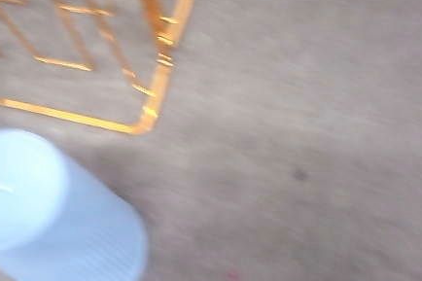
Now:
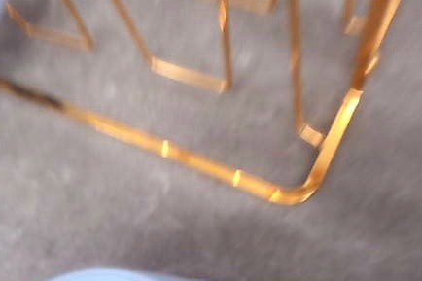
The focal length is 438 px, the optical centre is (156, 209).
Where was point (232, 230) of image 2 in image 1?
[103, 155]
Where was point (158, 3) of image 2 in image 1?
[40, 21]
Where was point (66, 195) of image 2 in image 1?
out of view
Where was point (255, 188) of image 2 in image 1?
[114, 127]
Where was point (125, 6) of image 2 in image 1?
[19, 26]
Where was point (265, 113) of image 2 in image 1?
[116, 81]
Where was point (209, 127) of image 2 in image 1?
[83, 95]
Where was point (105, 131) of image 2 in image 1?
[15, 109]
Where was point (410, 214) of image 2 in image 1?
[203, 125]
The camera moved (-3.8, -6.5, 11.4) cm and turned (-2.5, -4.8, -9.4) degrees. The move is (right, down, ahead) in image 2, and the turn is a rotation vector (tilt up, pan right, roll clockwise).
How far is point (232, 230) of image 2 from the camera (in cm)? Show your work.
In image 1: (103, 155)
Lens distortion: small
With the camera's turn undone = (103, 155) rotated by (2.5, 4.8, 9.4) degrees = (151, 131)
Shift in y = 131 - 230 = -99 px
Pixels from centre = 131 - 209 = -78 px
Depth = (focal length * move down - pixels from centre * move ahead) / shift = (438 * (-6.5) - (-78) * 11.4) / (-99) = (-2847 - (-889.2)) / (-99) = -1957.8 / (-99) = 19.8 cm
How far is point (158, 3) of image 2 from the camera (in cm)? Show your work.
In image 1: (40, 21)
Lens distortion: small
With the camera's turn undone = (40, 21) rotated by (2.5, 4.8, 9.4) degrees = (110, -13)
Shift in x = 110 - 158 = -48 px
Pixels from centre = 110 - 156 = -46 px
Depth = (focal length * move right - pixels from centre * move ahead) / shift = (438 * (-3.8) - (-46) * 11.4) / (-48) = (-1664.4 - (-524.4)) / (-48) = -1140 / (-48) = 23.8 cm
